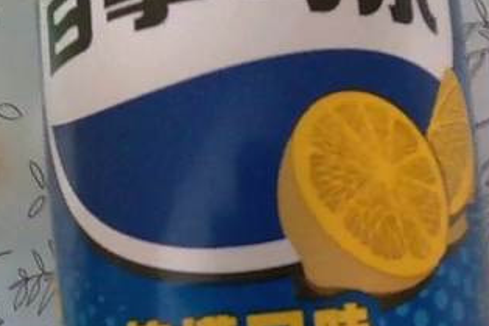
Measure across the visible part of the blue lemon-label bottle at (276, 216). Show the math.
True span ≈ 5.4 cm
Edge pixels: (53, 216), (480, 216)
Apparent span = 480 - 53 = 427 px
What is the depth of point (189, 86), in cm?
6.6
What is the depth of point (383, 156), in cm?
6.9
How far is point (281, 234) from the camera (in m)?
0.065
